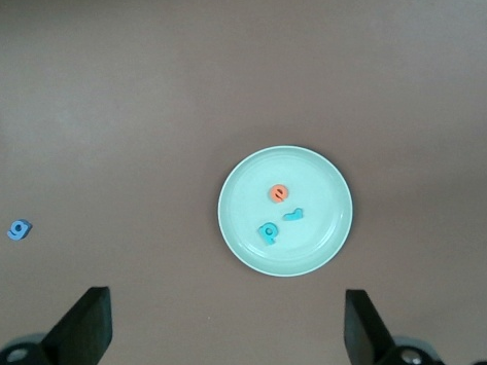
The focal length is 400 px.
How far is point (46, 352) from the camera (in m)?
0.112
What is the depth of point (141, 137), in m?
0.606
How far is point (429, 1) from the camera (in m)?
0.577
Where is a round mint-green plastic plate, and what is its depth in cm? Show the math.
Pixel: (307, 242)
Endpoints: (218, 211), (352, 211)
Size in pixels = 352 - 218 = 134 px
Real size ≈ 19.8 cm
Distance from the camera = focal length * real size / size in pixels = 400 * 19.8 / 134 = 59.1 cm
